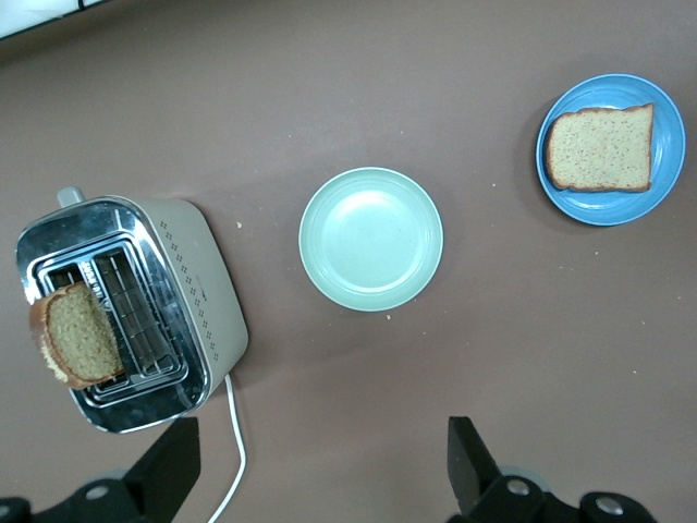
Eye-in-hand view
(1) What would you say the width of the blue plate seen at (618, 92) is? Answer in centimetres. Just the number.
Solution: 20.0
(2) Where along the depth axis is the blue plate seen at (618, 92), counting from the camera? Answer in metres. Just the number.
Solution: 0.565
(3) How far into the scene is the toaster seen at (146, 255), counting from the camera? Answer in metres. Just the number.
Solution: 0.430
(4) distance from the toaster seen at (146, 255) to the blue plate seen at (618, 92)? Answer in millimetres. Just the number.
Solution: 627
